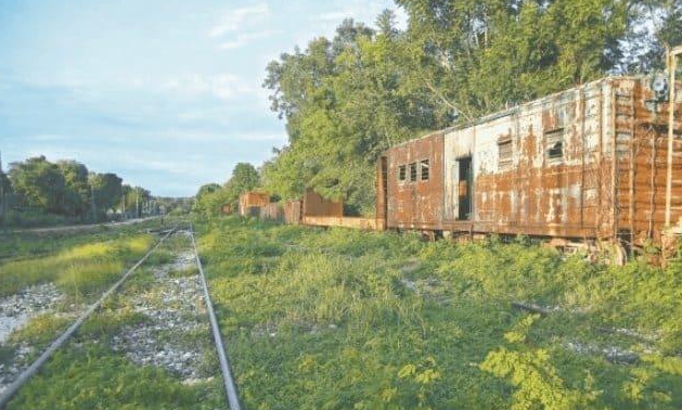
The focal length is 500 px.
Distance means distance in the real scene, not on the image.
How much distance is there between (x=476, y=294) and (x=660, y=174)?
169 inches

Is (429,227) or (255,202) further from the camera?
(255,202)

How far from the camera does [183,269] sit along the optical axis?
13.6 meters

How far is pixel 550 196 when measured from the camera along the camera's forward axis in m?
10.4

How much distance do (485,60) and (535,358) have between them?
56.4 ft

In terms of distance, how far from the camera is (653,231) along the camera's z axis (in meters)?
8.84

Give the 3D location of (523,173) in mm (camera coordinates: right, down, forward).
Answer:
(4096, -719, 11178)

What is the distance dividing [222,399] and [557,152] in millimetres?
8598

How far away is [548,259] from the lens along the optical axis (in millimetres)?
9642

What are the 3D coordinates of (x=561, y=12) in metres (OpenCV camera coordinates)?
(8.10, -7.08, 18.33)

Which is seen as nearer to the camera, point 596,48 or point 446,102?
point 596,48

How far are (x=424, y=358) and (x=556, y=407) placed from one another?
1749 mm

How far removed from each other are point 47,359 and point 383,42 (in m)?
19.2

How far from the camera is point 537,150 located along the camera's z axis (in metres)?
10.7

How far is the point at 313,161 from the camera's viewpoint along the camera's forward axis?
33.2m

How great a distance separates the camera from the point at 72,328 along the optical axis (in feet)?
22.9

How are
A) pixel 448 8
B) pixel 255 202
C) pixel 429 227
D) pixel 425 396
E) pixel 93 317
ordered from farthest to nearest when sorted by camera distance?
pixel 255 202 > pixel 448 8 > pixel 429 227 > pixel 93 317 > pixel 425 396

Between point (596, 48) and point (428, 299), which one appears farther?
point (596, 48)

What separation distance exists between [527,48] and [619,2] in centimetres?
374

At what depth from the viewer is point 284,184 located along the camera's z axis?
1399 inches

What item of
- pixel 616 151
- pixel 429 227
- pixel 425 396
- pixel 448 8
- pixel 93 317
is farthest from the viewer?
pixel 448 8

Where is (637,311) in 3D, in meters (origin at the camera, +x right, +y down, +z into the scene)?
(4.06, 1.46, 6.75)

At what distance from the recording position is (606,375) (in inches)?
175
